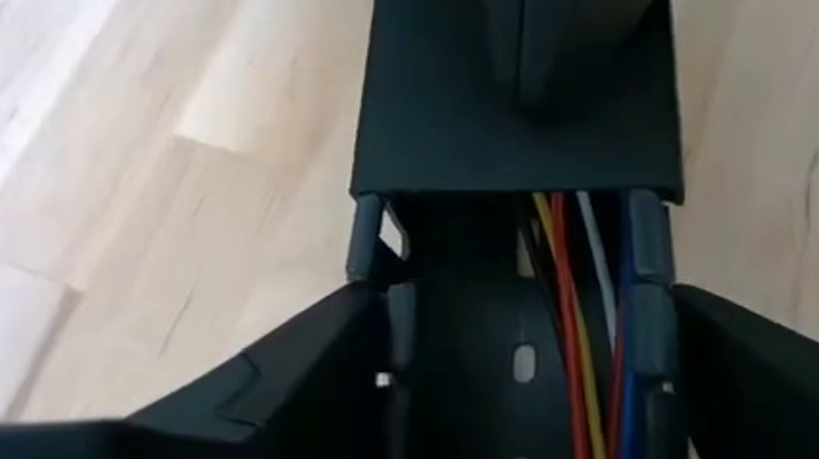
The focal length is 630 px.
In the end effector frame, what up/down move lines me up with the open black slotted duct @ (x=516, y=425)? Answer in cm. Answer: down 1.9 cm
